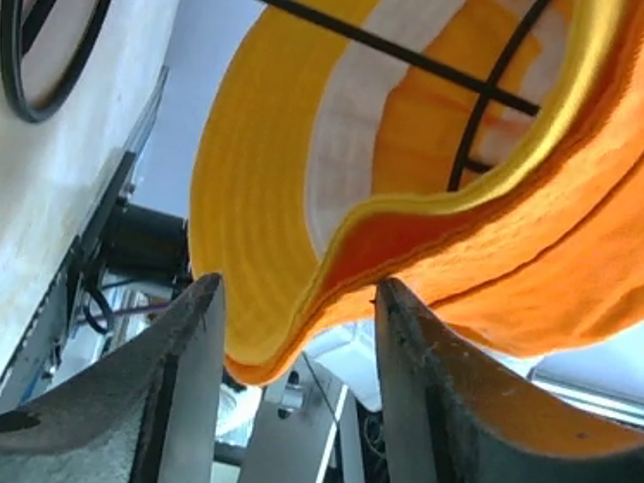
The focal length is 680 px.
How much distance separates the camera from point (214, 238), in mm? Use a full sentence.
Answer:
The image puts point (214, 238) at a depth of 269mm.
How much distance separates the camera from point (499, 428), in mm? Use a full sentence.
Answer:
The image puts point (499, 428) at a depth of 71mm.
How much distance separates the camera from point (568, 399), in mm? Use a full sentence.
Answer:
The image puts point (568, 399) at a depth of 1079mm.
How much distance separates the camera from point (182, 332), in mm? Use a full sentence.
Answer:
The image puts point (182, 332) at a depth of 109mm.
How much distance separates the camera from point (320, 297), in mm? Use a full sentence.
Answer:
The image puts point (320, 297) at a depth of 173mm.
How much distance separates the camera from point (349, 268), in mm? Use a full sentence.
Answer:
The image puts point (349, 268) at a depth of 170mm.
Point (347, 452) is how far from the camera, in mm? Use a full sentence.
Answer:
Looking through the camera, point (347, 452) is about 5812mm away.
